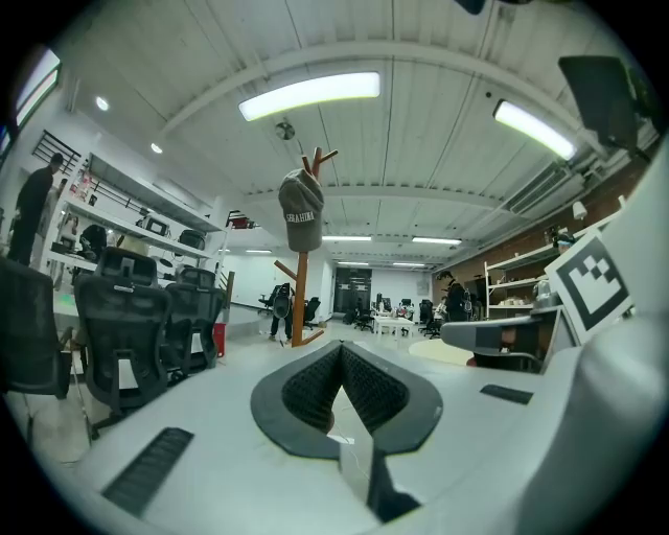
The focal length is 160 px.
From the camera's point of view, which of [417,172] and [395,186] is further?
[395,186]

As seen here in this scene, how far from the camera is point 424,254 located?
4.97 metres

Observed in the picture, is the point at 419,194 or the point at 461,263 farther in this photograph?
the point at 461,263

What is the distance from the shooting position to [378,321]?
95.63 inches

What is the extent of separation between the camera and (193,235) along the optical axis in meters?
1.56

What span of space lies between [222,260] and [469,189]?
12.918ft

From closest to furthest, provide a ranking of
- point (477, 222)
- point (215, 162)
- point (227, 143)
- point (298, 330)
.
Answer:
1. point (298, 330)
2. point (227, 143)
3. point (215, 162)
4. point (477, 222)

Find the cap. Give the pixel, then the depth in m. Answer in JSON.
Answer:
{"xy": [302, 212], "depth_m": 0.446}

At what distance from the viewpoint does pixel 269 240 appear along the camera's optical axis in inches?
194.24

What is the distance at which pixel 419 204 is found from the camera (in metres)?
2.61

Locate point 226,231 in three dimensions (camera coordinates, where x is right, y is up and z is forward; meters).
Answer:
(-1.602, 0.506, 2.006)

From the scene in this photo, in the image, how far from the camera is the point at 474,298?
336.3 cm

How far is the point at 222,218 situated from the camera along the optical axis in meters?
2.36

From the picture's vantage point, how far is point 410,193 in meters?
2.20

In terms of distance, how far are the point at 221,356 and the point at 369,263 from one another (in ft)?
15.17

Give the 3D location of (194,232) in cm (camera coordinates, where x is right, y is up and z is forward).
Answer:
(-177.1, 42.2, 156.9)

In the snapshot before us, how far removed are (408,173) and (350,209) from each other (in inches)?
53.28

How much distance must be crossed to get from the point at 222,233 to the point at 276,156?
1413mm
